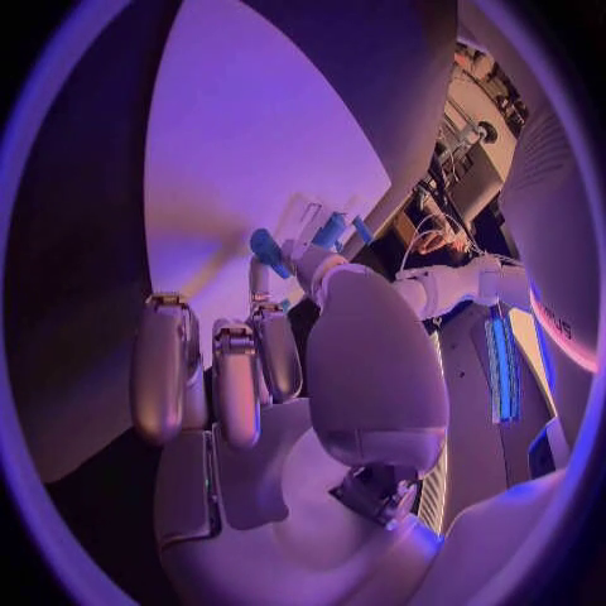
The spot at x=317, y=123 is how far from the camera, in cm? 8.6 centimeters.
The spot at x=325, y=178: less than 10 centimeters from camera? Nope.
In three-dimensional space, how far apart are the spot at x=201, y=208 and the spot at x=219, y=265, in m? 0.050 meters.
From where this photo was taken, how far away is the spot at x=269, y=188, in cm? 10.5 centimeters.
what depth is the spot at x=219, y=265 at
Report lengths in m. 0.125 meters.
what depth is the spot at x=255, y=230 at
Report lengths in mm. 119 millimeters.
